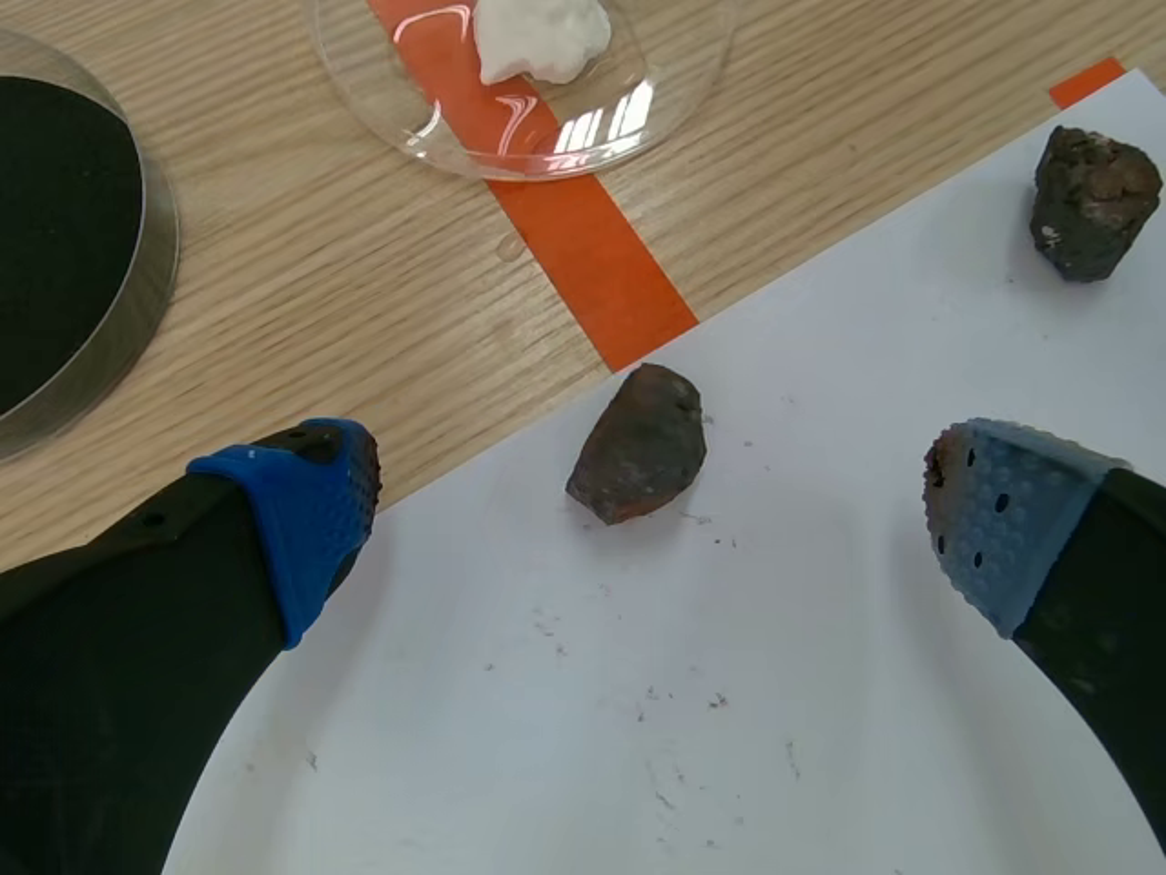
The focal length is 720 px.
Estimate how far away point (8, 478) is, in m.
0.127
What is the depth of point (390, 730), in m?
0.118
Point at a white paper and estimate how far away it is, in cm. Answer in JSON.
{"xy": [729, 730], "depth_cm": 12.0}
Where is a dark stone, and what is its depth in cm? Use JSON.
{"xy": [636, 449], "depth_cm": 11.1}
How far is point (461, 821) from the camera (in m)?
0.115
